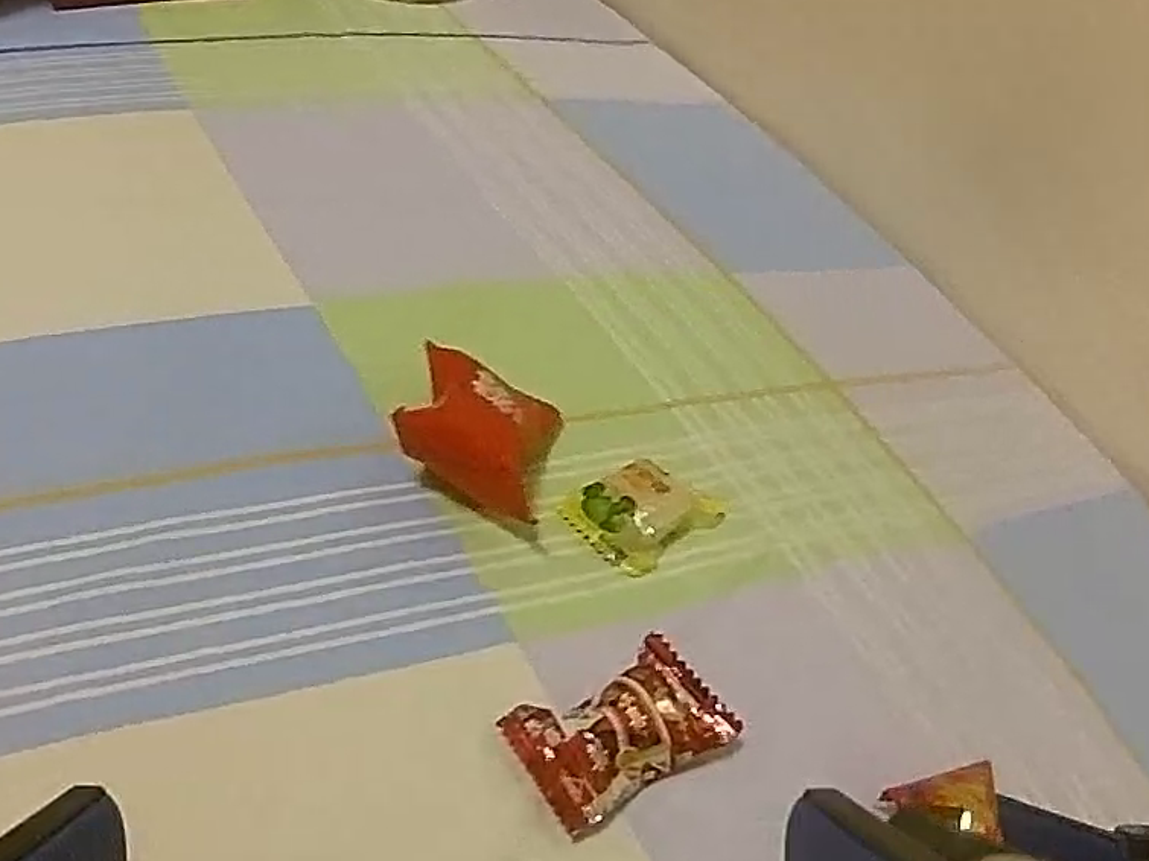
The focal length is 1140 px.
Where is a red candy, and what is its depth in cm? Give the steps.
Position in the image: (483, 432)
Endpoints: (447, 488), (509, 385)
Apparent size = √((509 − 447)² + (488 − 385)²) = 120 px
Physical size ≈ 3.5 cm
Depth = focal length × physical size / apparent size = 1140 × 3.5 / 120 = 33.2 cm
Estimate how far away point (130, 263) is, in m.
0.375
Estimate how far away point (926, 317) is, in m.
0.467
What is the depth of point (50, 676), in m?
0.260
